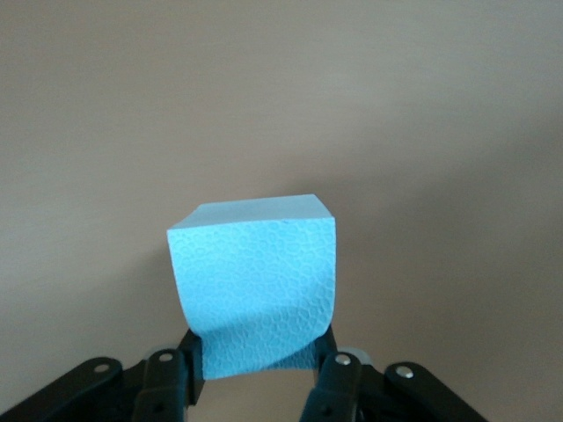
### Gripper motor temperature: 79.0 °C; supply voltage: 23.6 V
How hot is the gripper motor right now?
79.0 °C

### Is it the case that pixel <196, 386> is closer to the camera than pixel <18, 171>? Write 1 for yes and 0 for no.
1

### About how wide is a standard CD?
A standard CD is about 12 centimetres across.

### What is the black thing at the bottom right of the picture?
A gripper finger

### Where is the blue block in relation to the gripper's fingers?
The blue block is between the two black gripper fingers.

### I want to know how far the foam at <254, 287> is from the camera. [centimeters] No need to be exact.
Somewhere near 12cm.

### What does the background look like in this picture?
It is a plain, smooth greyish-beige surface with soft shadows.

